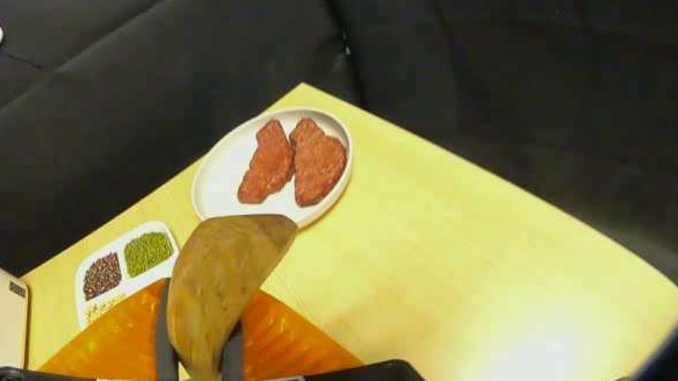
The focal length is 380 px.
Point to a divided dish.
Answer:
(123, 263)

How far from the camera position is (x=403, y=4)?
2.178 feet

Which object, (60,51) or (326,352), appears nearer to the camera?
(326,352)

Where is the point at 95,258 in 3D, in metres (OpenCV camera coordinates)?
(-0.306, 0.118, 0.409)

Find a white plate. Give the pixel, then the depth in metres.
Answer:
(223,179), 0.454 metres

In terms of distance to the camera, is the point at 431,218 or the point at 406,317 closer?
the point at 406,317

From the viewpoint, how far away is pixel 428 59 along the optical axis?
76.0cm

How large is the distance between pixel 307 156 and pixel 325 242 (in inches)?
4.61

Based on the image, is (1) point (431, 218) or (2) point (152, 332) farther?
(1) point (431, 218)

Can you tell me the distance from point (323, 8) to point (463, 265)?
66.1 centimetres

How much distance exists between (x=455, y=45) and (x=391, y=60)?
16.2cm

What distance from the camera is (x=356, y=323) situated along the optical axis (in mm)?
306

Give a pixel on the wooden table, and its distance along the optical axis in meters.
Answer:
[471,272], 0.308 meters

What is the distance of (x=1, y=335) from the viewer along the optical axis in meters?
0.289

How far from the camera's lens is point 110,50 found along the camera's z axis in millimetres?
451

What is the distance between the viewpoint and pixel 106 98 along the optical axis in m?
0.482

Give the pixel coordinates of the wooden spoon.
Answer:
[210,296]

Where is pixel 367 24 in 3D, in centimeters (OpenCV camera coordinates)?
(8.5, -39.1, 73.7)

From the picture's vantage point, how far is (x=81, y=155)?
0.495 meters

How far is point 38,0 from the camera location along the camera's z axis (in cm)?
33.1

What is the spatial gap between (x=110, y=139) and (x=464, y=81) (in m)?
0.733
